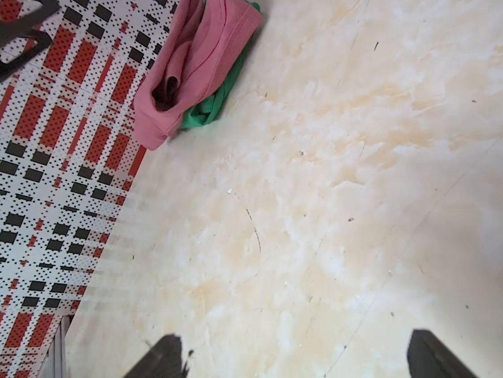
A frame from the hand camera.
<question>Q: how far are the fingertips from the pink cloth near (205, 43)?</question>
<answer>34.8cm</answer>
